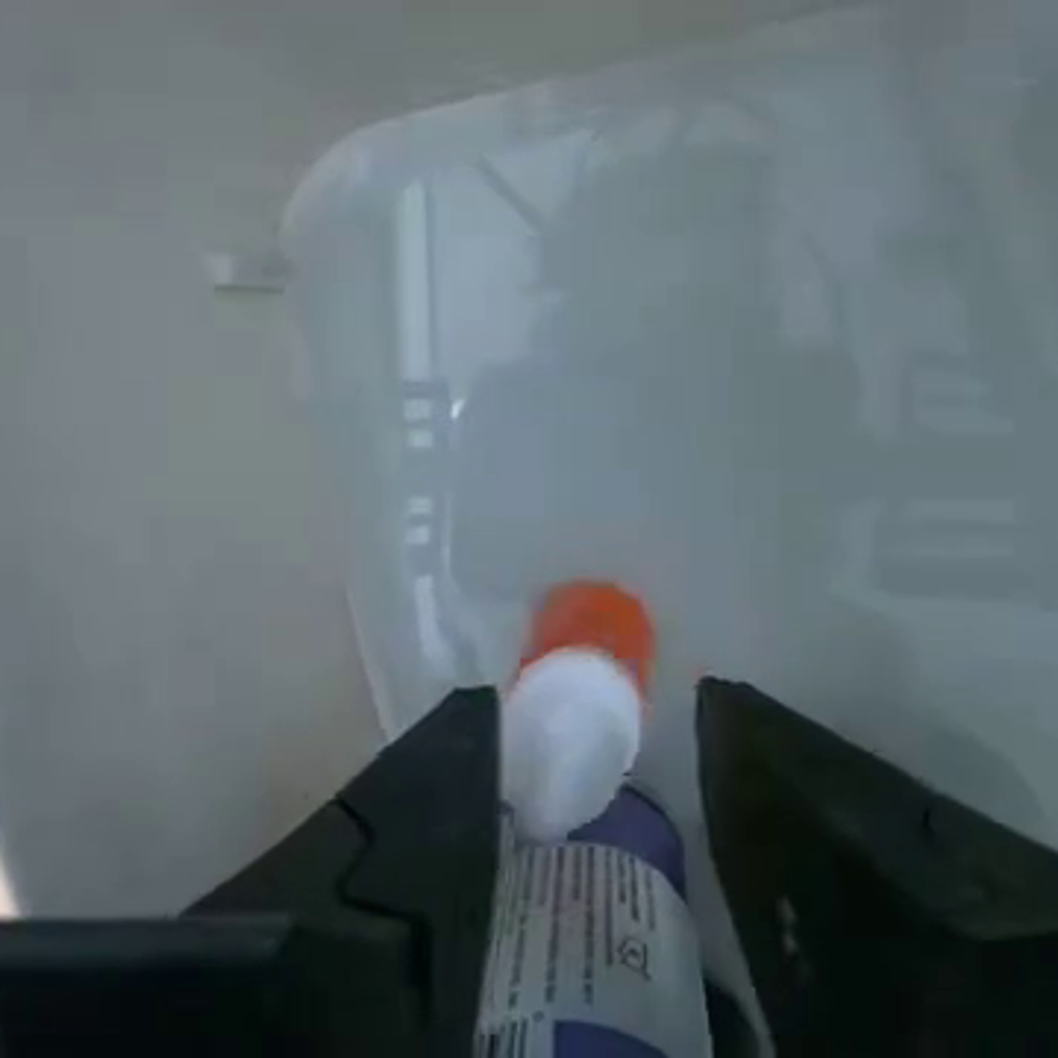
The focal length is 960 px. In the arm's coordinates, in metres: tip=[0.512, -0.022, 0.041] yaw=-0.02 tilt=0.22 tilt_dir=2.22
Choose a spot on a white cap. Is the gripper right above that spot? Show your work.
White cap: at (556, 739)
Going straight down, the gripper lands at: (592, 705)
Offset right in the picture ≈ -0.002 m
Offset up in the picture ≈ 0.002 m
Picture right, in the arm's axes = (cos(yaw), sin(yaw)) = (cos(-0.02), sin(-0.02)) = (1.000, -0.020)
Picture up, in the arm's axes = (-sin(yaw), cos(yaw)) = (0.020, 1.000)
Move = offset right × picture right + offset up × picture up = -0.002 × (1.000, -0.020) + 0.002 × (0.020, 1.000) = (-0.002, 0.002) m
Goal = tip + move = (0.512, -0.022) + (-0.002, 0.002) = (0.510, -0.020) m
Distance to move = √((-0.002)² + 0.002²) = 0.003 m
Lined up (within 0.02 m)? 0.003 < 0.02, so yes
